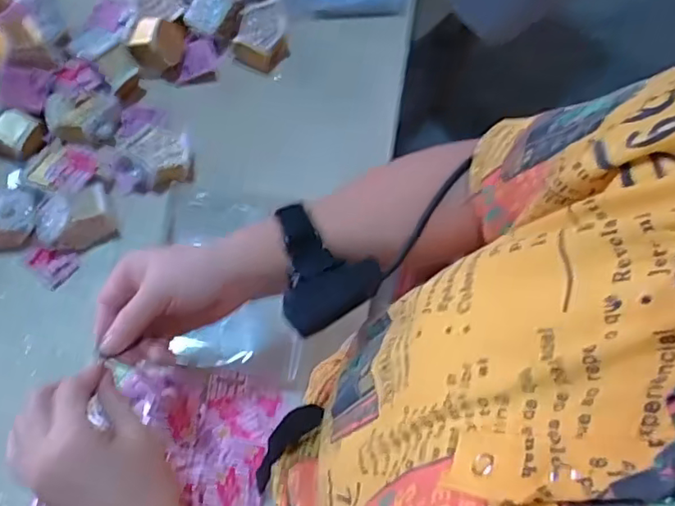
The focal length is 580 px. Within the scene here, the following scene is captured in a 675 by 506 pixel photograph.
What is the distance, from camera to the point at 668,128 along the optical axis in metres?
0.264

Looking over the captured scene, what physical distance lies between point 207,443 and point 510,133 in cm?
41.1

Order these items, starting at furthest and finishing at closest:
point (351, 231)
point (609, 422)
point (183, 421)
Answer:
point (183, 421)
point (351, 231)
point (609, 422)

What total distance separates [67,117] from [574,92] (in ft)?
5.385

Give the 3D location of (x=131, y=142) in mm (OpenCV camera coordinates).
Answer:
(-240, -129, 642)

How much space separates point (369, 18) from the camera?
32.78 inches

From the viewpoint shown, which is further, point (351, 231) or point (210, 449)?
point (210, 449)

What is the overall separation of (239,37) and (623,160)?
0.564 metres

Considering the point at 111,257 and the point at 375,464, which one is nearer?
the point at 375,464

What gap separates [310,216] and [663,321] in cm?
24.8

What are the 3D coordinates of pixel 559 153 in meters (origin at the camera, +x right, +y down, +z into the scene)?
(0.116, -0.053, 0.348)

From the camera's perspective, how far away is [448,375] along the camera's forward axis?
0.957ft

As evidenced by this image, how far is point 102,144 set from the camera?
0.682 meters

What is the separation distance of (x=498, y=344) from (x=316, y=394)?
0.248m

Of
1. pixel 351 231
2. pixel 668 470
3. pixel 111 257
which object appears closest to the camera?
pixel 668 470

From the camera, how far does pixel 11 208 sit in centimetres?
57.9

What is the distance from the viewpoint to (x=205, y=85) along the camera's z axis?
0.752 meters

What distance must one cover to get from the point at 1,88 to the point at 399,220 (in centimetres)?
47.9

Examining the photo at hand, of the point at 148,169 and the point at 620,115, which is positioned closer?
the point at 620,115

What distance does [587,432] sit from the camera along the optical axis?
226 mm

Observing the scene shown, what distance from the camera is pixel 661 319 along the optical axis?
22.5cm

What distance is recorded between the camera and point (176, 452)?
22.20 inches

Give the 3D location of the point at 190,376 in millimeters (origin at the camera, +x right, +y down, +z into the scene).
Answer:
(-162, 136, 604)
